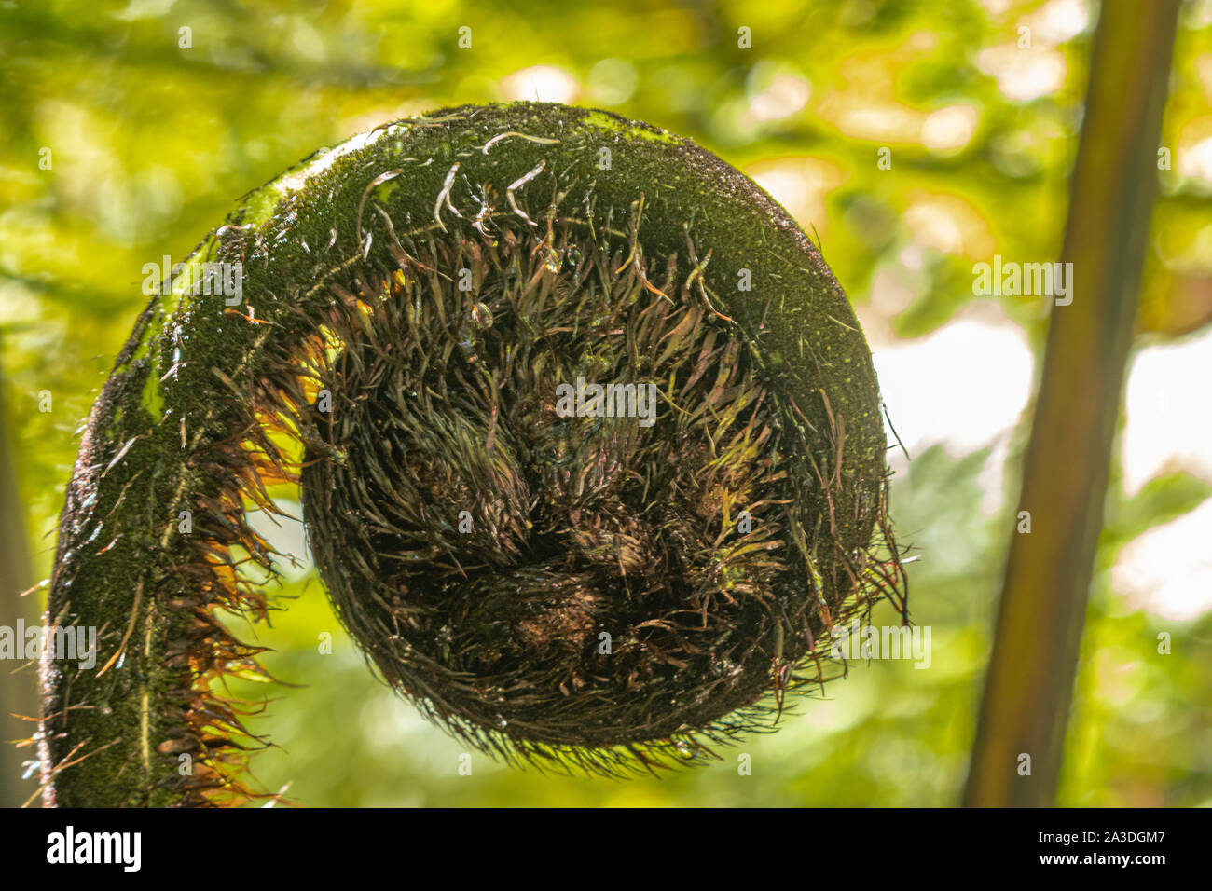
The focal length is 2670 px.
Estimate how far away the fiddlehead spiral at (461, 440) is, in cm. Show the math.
Opposite edges: (48, 580), (907, 580)
Real size ≈ 13.0 cm
Size in pixels = 907 - 48 = 859 px
Depth = focal length * real size / size in pixels = 2670 * 13.0 / 859 = 40.4 cm
